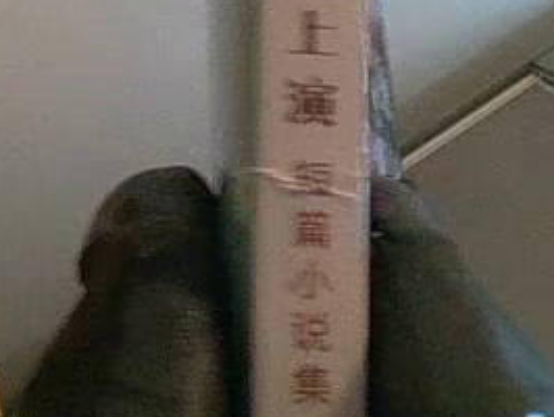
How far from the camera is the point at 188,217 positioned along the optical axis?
0.080 meters

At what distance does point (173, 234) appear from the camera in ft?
0.252

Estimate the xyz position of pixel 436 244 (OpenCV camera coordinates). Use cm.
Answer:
(1.4, 0.3, 7.8)

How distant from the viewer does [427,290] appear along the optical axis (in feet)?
0.232

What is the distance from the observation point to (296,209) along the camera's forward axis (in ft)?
0.229

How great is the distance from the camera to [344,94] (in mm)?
74

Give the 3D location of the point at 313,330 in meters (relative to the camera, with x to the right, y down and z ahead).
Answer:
(0.003, 0.010, 0.068)

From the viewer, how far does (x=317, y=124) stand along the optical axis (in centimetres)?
7.2

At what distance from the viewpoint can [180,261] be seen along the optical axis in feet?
0.241

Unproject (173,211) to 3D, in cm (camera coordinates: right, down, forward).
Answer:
(-1.0, 0.0, 8.1)

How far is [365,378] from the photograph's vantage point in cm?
6.9

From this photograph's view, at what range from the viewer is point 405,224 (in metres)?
0.079

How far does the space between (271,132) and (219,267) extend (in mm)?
13
